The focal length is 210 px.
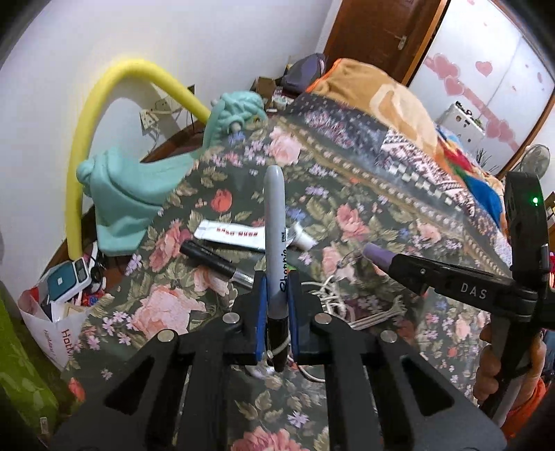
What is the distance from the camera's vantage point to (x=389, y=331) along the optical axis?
6.6 centimetres

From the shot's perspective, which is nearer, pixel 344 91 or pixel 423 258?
pixel 423 258

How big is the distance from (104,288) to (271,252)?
2.373ft

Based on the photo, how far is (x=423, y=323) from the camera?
0.681 ft

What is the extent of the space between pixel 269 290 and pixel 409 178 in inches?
14.02

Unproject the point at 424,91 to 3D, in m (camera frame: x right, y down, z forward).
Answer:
(1.313, -1.184, 1.286)

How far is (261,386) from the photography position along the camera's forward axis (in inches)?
5.13

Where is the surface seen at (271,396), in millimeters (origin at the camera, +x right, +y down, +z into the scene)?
(-5, 133, 125)

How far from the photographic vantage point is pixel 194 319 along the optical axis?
0.148 m

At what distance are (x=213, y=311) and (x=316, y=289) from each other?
0.303ft

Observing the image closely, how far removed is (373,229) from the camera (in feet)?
0.881

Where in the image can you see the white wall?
(104, 42)

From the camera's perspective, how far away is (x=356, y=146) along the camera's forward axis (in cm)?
34.6

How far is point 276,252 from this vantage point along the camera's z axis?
0.341 ft

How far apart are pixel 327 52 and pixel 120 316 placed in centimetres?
284.2

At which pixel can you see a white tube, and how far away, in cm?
(243, 236), 18.2 cm

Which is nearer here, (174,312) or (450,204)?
(174,312)

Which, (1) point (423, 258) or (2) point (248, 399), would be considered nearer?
(2) point (248, 399)

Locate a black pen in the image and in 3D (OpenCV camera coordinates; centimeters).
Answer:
(212, 262), at (-5.2, 3.1, 16.3)

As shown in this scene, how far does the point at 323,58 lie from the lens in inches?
55.37

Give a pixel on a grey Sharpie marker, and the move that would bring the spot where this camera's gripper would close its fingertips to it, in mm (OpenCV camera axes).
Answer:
(276, 222), offset (-1, -35, -29)
